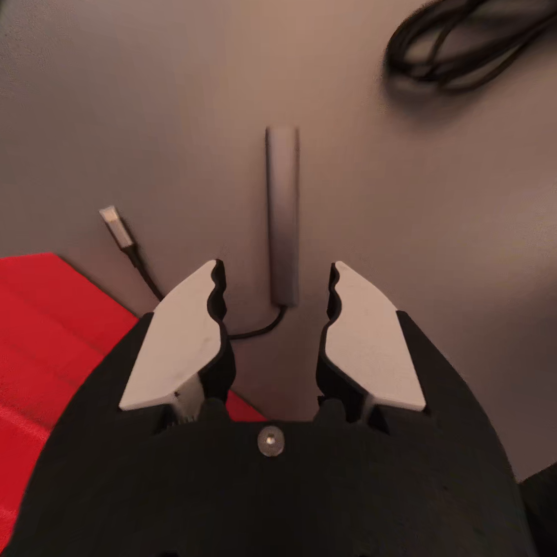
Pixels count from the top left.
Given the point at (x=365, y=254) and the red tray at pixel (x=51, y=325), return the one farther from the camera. point at (x=365, y=254)
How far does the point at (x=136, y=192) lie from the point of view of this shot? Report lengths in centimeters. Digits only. 16.5
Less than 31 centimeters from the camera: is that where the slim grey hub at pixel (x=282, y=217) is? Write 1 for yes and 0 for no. 1
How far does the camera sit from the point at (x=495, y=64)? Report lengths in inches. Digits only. 5.5
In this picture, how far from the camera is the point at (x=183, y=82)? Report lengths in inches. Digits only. 5.7
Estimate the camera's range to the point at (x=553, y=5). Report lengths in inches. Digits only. 5.1
